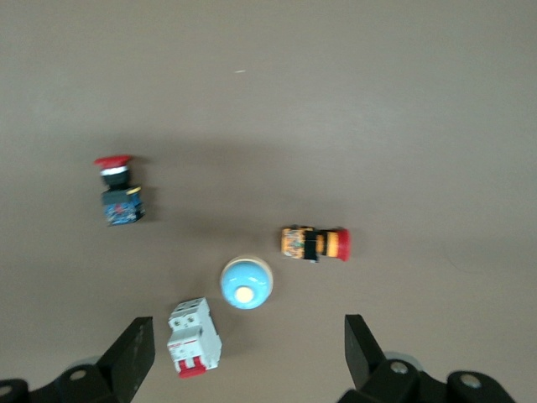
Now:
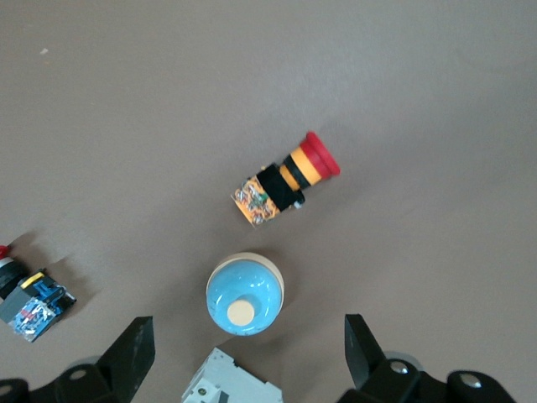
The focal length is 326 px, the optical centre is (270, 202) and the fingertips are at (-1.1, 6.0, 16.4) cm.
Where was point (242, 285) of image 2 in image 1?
[253, 280]
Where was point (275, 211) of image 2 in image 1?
[300, 256]
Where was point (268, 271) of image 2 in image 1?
[268, 279]
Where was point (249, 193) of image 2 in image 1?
[295, 238]
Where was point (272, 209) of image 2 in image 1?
[299, 254]
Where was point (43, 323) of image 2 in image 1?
[122, 220]
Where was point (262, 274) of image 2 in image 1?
[266, 281]
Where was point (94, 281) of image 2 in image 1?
[163, 212]
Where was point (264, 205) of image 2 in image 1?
[297, 249]
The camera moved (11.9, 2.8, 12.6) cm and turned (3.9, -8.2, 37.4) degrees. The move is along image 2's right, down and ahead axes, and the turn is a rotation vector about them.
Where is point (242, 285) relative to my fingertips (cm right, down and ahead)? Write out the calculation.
Same point in image 1: (253, 280)
Lens distortion: small
Without the rotation = (253, 280) rotated by (-3.9, 8.2, -37.4) degrees = (356, 283)
Parallax in x = 356 − 242 = 114 px
Pixels from centre = 356 − 270 = 86 px
Depth = (focal length × move right − pixels from centre × move ahead) / parallax = (326 × 11.9 − 86 × 12.6) / 114 = (3879.4 − 1083.6) / 114 = 2795.8 / 114 = 24.5 cm
Right of the camera = (x − centre x) × depth / focal length = (242 − 270) × 24.5 / 326 = -2.1 cm
Down from the camera = (y − centre y) × depth / focal length = (285 − 202) × 24.5 / 326 = 6.2 cm
From the fingertips = (right, down, depth) − fingertips = (-2.1, 6.2, 24.5) − (-1.1, 6.0, 16.4) = (-1.0, 0.2, 8.1) cm
Between the fingers? no
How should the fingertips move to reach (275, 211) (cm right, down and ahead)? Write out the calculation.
Same point in image 1: (300, 256)
Lens distortion: small
Without the rotation = (300, 256) rotated by (-3.9, 8.2, -37.4) degrees = (381, 234)
Parallax in x = 381 − 275 = 106 px
Pixels from centre = 381 − 270 = 111 px
Depth = (focal length × move right − pixels from centre × move ahead) / parallax = (326 × 11.9 − 111 × 12.6) / 106 = (3879.4 − 1398.6) / 106 = 2480.8 / 106 = 23.4 cm
Right of the camera = (x − centre x) × depth / focal length = (275 − 270) × 23.4 / 326 = 0.4 cm
Down from the camera = (y − centre y) × depth / focal length = (211 − 202) × 23.4 / 326 = 0.6 cm
From the fingertips = (right, down, depth) − fingertips = (0.4, 0.6, 23.4) − (-1.1, 6.0, 16.4) = (1.5, -5.4, 7.0) cm
Between the fingers? no
